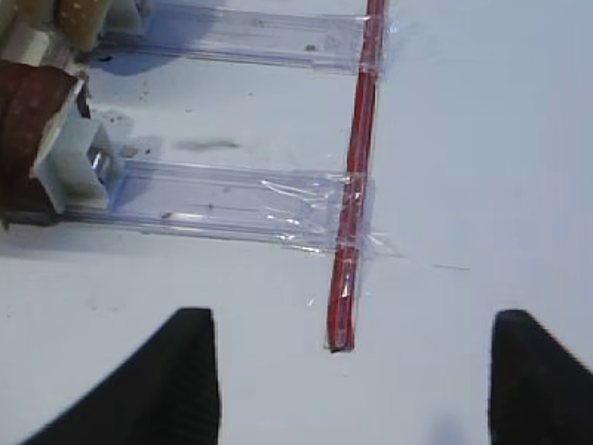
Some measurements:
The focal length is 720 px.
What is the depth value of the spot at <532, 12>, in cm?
Roughly 39.6 centimetres from the viewpoint.

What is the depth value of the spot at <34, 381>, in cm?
Roughly 30.0 centimetres from the viewpoint.

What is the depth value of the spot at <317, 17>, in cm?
Roughly 40.2 centimetres from the viewpoint.

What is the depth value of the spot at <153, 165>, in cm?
Roughly 35.3 centimetres from the viewpoint.

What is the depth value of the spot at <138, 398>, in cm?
Roughly 9.1 centimetres from the viewpoint.

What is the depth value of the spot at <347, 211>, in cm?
Roughly 33.4 centimetres from the viewpoint.

